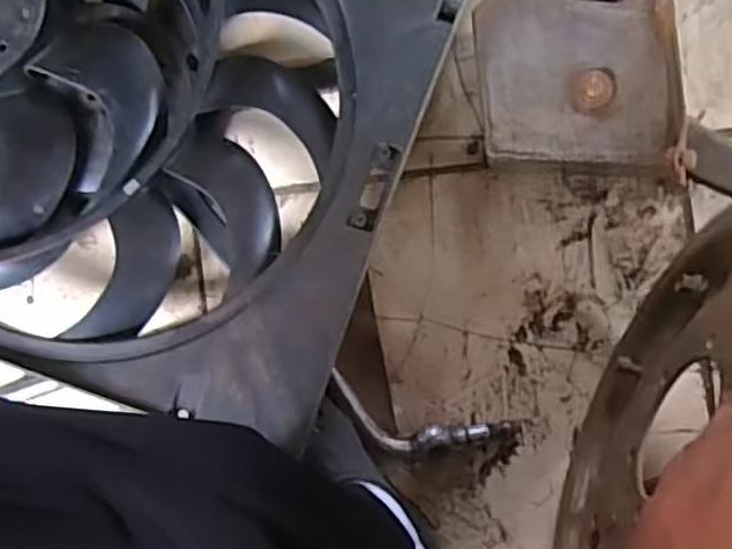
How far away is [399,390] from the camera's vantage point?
2.044 ft

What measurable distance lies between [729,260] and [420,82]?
0.789ft

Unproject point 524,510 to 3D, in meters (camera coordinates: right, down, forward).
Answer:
(0.129, 0.194, 0.617)

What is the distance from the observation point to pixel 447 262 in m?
0.623

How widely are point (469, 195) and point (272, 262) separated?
17.2 cm

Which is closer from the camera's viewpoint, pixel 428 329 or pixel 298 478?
pixel 298 478

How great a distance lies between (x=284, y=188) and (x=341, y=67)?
11.0 centimetres

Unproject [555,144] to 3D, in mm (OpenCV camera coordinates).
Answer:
(135, -93, 555)

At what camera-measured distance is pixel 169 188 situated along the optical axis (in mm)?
586

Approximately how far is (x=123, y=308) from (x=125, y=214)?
0.072 metres

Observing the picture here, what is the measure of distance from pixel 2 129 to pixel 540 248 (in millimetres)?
414

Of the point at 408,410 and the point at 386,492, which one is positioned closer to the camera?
the point at 386,492

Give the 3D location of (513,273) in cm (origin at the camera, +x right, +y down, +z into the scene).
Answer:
(11.9, 0.0, 62.0)

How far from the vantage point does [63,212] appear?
546mm

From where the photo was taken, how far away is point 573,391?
2.023 ft

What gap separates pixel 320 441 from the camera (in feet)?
1.808

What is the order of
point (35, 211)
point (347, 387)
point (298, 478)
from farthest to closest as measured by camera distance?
1. point (347, 387)
2. point (35, 211)
3. point (298, 478)

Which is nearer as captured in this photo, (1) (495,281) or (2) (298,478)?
(2) (298,478)

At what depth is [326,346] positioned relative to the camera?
1.768ft

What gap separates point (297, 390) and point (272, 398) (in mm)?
20

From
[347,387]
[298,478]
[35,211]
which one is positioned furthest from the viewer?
[347,387]

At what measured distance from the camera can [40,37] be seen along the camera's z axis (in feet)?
1.701

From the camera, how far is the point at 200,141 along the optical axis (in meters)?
0.582
